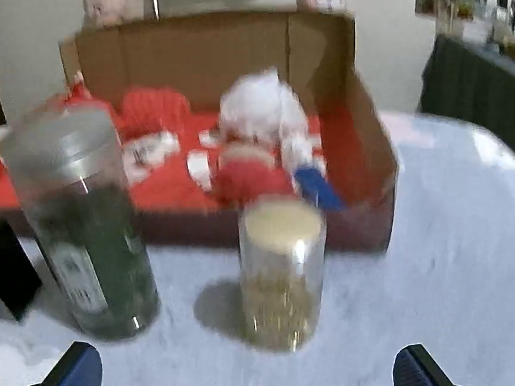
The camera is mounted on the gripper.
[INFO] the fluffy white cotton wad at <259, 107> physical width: 8.6cm
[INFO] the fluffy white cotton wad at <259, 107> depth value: 34.7cm
